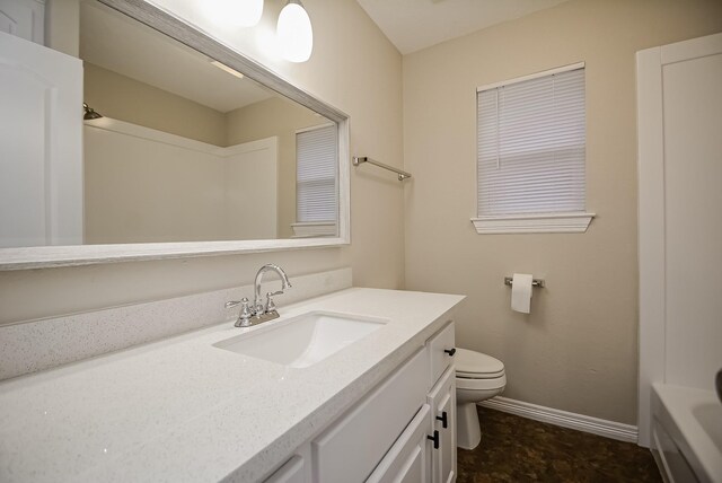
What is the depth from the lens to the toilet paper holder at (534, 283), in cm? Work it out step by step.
Edges: (503, 281), (545, 283)
Real span across the view ≈ 24.2 cm
Span in pixels = sqrt((545 - 503)^2 + (283 - 281)^2) = 42 px
Focal length ≈ 300 px
Distance from the camera = focal length * real span / span in pixels = 300 * 24.2 / 42 = 172.9 cm
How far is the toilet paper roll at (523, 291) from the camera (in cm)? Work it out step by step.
Edges: (522, 273), (520, 313)
Real span across the view ≈ 22.3 cm
Span in pixels = sqrt((522 - 520)^2 + (313 - 273)^2) = 40 px
Distance from the camera = focal length * real span / span in pixels = 300 * 22.3 / 40 = 167.2 cm
